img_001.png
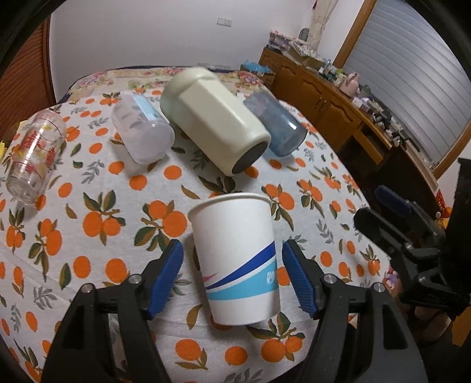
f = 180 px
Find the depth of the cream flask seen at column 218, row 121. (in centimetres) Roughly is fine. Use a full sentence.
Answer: The distance from the camera to the cream flask seen at column 218, row 121 comes out to 17 centimetres.
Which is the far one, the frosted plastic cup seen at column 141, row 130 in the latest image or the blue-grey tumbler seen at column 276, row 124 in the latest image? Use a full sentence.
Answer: As for the frosted plastic cup seen at column 141, row 130 in the latest image and the blue-grey tumbler seen at column 276, row 124 in the latest image, the farther away is the blue-grey tumbler.
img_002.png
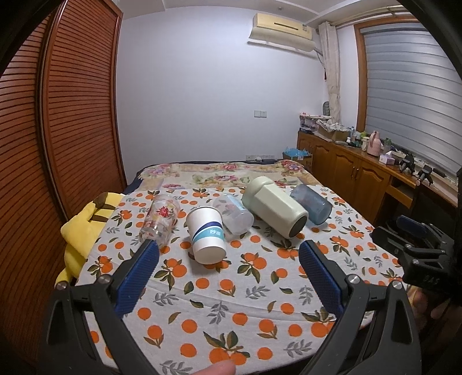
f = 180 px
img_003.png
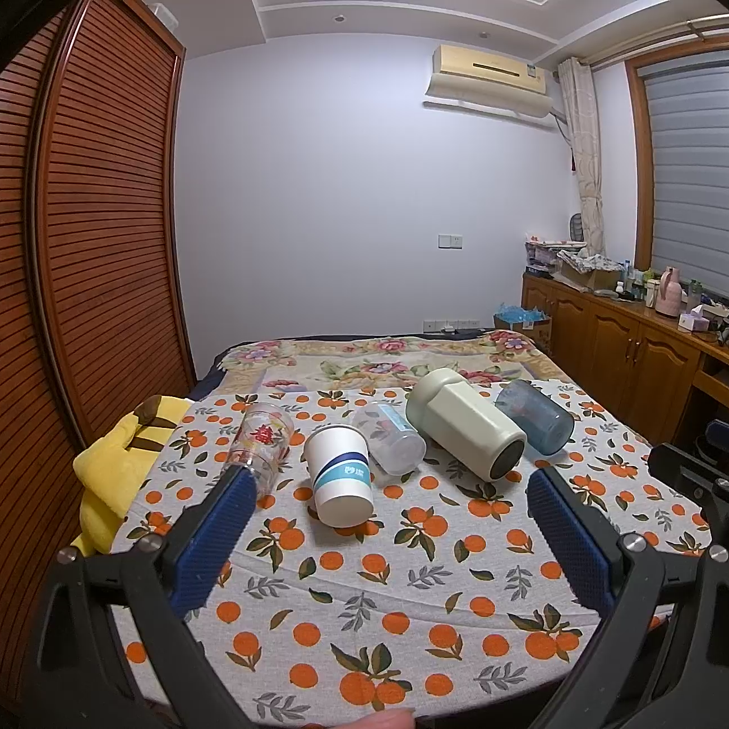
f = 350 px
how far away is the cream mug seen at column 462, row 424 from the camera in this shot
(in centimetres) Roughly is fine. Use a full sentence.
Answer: The depth of the cream mug seen at column 462, row 424 is 36 centimetres.
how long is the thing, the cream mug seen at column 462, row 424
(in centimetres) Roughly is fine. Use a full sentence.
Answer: The real-world length of the cream mug seen at column 462, row 424 comes to approximately 15 centimetres.
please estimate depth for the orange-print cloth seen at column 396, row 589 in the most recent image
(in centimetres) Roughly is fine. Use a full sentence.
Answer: The orange-print cloth seen at column 396, row 589 in the most recent image is at a depth of 24 centimetres.
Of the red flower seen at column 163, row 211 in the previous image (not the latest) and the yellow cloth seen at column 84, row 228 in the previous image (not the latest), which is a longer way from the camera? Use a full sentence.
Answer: Between the red flower seen at column 163, row 211 in the previous image (not the latest) and the yellow cloth seen at column 84, row 228 in the previous image (not the latest), the one lying at greater depth is the yellow cloth.
